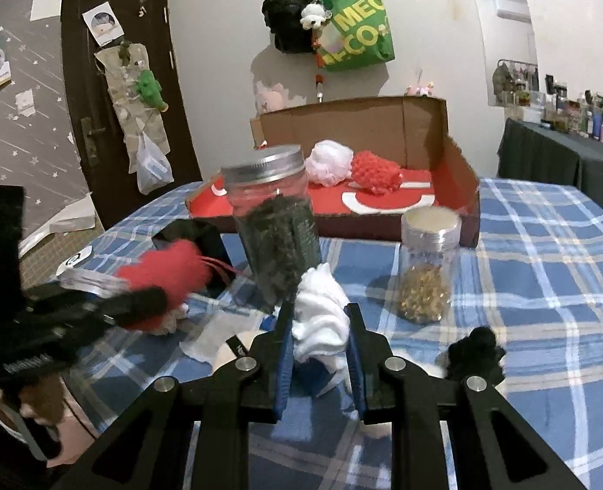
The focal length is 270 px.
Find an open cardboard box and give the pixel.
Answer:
[390,157]

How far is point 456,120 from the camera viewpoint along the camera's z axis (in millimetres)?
1017

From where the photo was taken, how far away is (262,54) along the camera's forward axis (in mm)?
1167

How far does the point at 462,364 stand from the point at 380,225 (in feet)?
0.527

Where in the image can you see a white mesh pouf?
(329, 168)

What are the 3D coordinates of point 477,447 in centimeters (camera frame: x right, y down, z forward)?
(4.2, 5.0, 4.0)

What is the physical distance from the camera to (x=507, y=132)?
900 millimetres

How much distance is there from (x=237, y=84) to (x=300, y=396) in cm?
158.7

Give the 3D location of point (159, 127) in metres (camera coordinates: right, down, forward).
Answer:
(-0.849, -0.686, 1.321)

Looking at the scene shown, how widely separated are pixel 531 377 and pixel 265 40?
5.183ft

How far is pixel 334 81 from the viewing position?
3.737 feet

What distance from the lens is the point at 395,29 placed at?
2.896 ft

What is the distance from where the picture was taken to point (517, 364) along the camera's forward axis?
0.122 m

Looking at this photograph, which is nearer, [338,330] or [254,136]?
[338,330]

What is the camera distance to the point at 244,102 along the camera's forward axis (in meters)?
1.365

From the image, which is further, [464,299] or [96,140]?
[96,140]

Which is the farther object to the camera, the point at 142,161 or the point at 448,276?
the point at 142,161

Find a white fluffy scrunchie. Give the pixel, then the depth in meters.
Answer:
(320, 319), 0.103 meters

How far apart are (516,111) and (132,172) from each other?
1.948m

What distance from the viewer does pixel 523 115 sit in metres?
0.788
